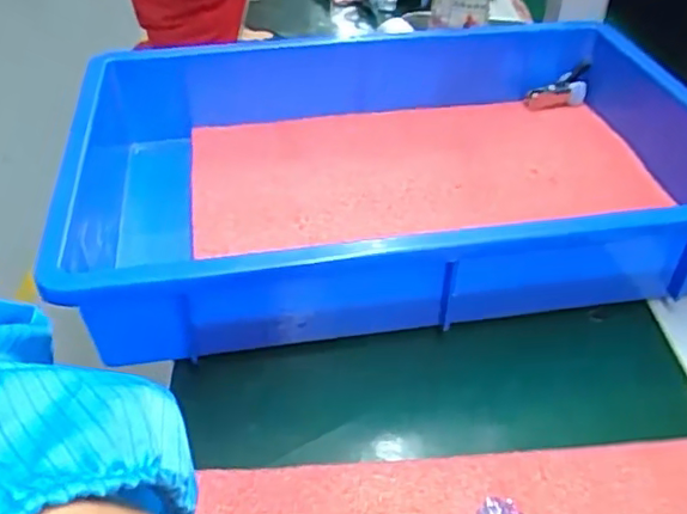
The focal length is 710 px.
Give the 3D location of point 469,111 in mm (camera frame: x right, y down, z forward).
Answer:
(112, -129, 630)

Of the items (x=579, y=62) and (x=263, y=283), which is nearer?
(x=263, y=283)

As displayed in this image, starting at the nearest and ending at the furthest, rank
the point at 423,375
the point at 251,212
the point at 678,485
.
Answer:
the point at 678,485
the point at 423,375
the point at 251,212

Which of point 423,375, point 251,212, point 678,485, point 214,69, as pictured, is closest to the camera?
point 678,485

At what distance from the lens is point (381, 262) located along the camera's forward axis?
1.255ft

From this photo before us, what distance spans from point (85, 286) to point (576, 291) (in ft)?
0.929

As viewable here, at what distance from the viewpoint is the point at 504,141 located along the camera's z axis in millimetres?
576

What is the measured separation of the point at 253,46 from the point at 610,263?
1.083 ft

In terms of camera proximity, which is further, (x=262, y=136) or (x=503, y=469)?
(x=262, y=136)

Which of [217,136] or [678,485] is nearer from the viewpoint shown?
[678,485]

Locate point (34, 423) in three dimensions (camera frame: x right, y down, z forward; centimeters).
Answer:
(-9.3, 5.0, 21.3)

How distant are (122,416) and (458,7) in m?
0.522

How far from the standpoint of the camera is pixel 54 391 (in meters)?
0.223

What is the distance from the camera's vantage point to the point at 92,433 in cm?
20.5

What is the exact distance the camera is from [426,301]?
1.353 ft

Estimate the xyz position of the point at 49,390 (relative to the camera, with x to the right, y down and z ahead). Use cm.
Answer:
(-9.3, 4.2, 22.3)

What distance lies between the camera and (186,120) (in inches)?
23.99

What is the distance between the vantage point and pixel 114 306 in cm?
36.8

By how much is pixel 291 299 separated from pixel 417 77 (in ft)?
0.979

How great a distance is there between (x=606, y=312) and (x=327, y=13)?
1.855 feet

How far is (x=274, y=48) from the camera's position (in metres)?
0.581

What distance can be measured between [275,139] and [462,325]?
24.4cm

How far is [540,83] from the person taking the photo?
630mm
